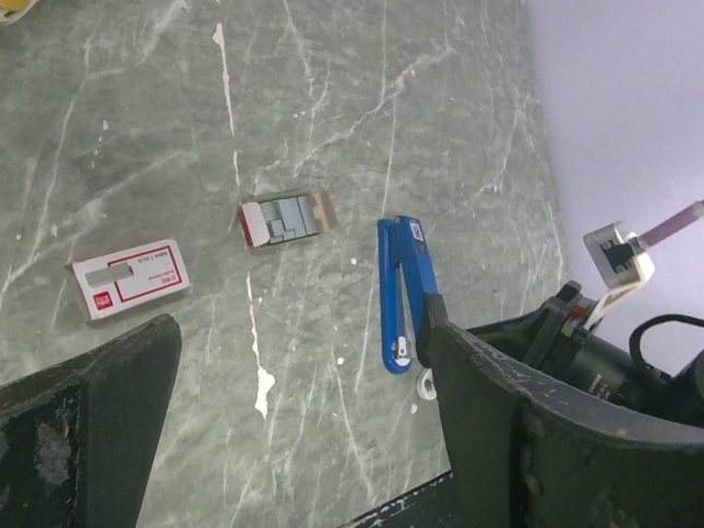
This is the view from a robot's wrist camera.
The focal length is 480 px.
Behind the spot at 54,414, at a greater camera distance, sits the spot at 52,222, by 0.207 metres.
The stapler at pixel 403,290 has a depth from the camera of 0.469 metres.
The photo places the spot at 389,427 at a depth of 0.451 metres.
